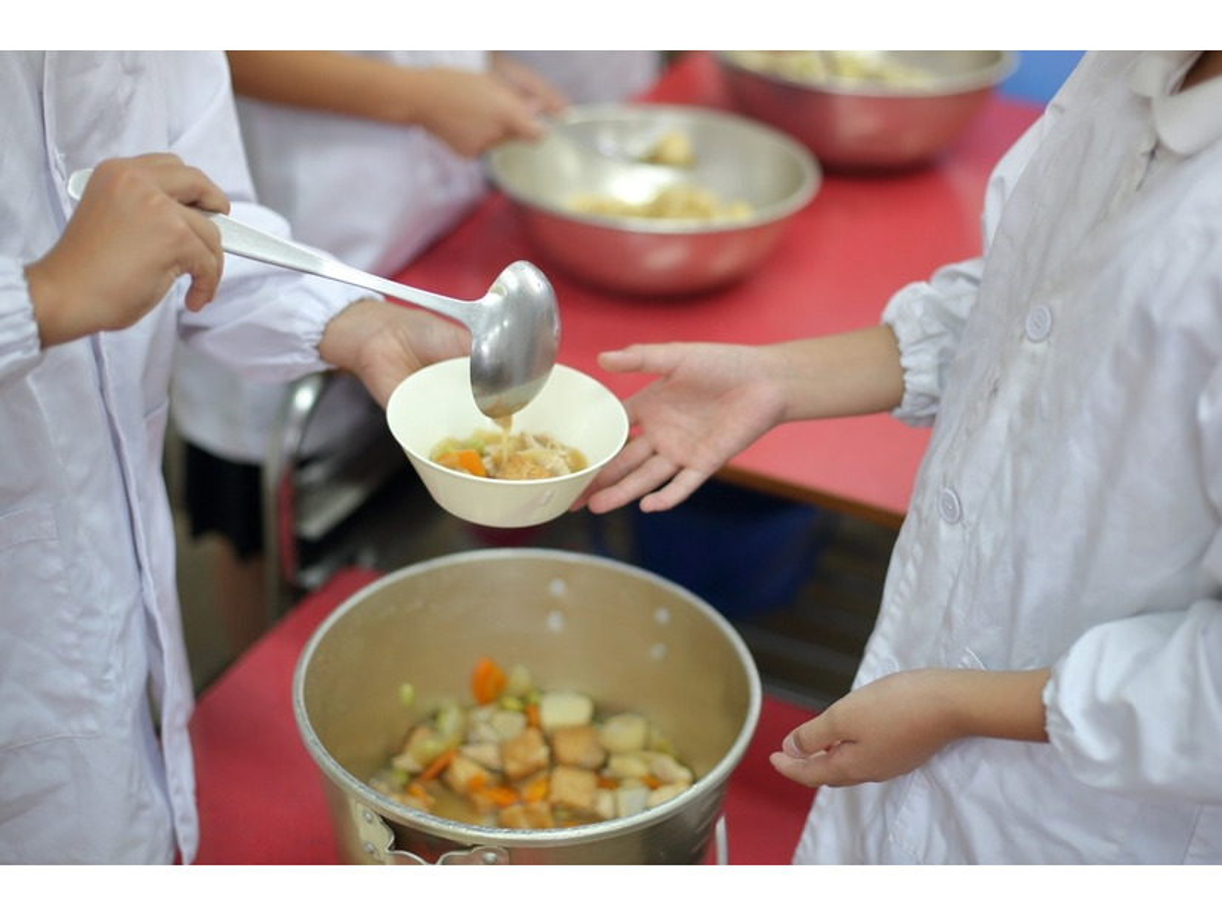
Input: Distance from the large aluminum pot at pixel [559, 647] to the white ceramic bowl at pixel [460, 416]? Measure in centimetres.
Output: about 18.5 centimetres
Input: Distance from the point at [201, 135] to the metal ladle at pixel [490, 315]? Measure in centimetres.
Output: about 22.7 centimetres
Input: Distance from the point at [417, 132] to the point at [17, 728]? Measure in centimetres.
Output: about 63.8 centimetres
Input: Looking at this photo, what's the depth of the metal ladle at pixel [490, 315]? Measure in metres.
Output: about 1.042 metres
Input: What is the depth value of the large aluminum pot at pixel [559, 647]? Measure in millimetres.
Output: about 1213 millimetres
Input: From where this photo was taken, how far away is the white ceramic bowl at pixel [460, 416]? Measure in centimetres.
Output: about 110.9 centimetres
